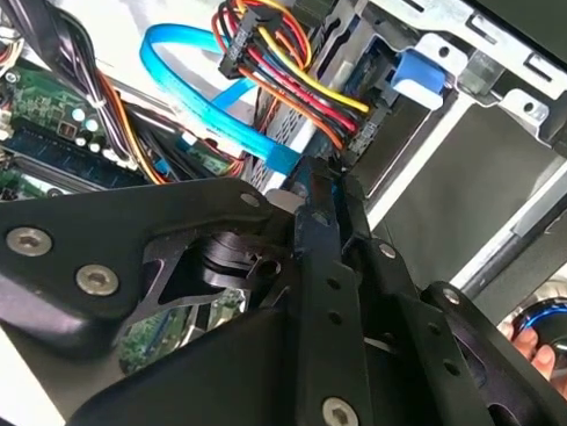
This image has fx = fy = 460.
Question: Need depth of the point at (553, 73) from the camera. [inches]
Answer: 5.2 in

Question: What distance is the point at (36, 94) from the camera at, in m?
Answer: 0.291 m

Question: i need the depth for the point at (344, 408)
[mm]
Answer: 64 mm

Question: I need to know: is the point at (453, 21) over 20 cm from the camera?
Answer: no

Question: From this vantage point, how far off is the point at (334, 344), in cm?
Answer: 7.5 cm

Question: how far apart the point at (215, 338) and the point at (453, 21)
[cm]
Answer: 10.6 cm

